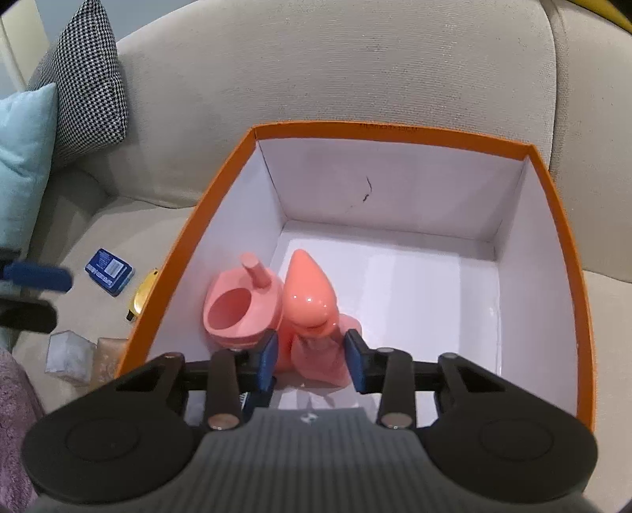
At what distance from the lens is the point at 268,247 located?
0.844 ft

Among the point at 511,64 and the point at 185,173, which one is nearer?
the point at 511,64

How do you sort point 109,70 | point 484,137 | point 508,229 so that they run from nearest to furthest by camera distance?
point 484,137, point 508,229, point 109,70

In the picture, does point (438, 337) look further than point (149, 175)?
No

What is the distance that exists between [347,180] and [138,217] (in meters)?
0.33

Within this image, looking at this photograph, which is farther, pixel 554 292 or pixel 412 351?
pixel 412 351

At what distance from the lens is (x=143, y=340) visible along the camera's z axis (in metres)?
0.12

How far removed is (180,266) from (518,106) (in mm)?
295

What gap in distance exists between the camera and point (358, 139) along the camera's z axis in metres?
0.19

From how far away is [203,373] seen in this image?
8.1 centimetres

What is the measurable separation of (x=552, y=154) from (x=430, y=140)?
0.15 metres

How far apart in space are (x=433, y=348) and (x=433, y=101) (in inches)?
8.19

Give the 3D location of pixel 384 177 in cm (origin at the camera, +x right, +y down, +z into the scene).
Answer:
(4.9, -6.7, 21.1)

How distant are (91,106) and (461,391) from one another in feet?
1.57

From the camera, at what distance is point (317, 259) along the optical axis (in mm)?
258

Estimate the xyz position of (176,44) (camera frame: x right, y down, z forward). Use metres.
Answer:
(-0.179, -0.278, 0.256)

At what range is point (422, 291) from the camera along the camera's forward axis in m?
0.23

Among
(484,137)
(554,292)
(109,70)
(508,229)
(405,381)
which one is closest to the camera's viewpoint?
(405,381)

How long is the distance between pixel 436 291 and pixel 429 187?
0.08 metres

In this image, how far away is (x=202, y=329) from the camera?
174 mm

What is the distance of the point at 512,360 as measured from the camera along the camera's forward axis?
0.16 metres

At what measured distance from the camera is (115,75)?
27.1 cm

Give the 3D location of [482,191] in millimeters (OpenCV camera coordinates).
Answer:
(123, -57, 192)
